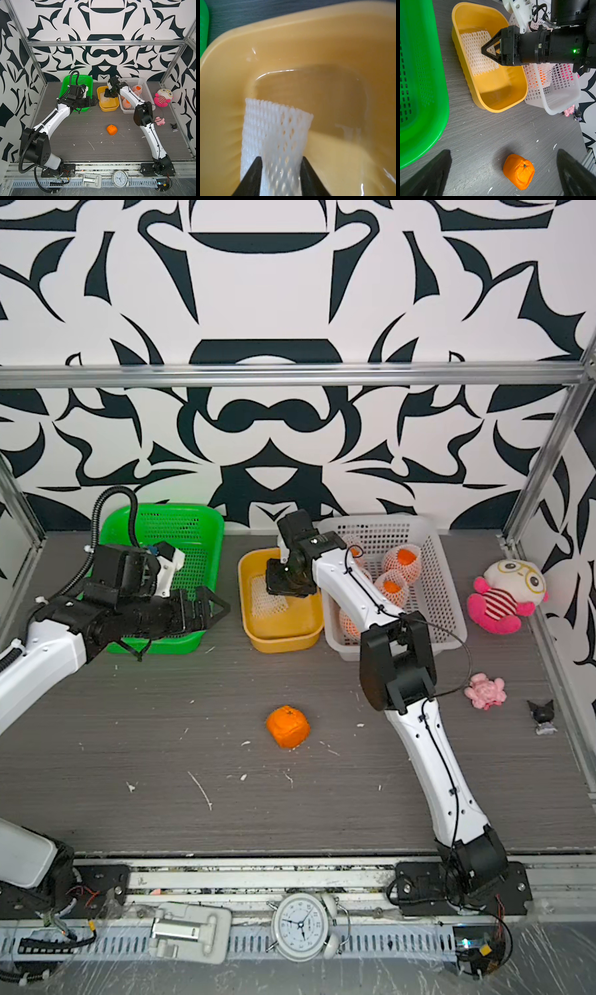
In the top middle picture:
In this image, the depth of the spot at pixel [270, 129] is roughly 97 millimeters.
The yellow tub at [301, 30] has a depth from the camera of 69 millimeters.
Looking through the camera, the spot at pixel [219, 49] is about 77 millimeters away.
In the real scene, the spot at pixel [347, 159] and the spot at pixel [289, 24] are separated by 122 millimeters, point to point.
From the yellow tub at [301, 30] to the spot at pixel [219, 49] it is 63 millimeters.
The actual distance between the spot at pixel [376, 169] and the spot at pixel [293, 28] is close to 129 millimeters.
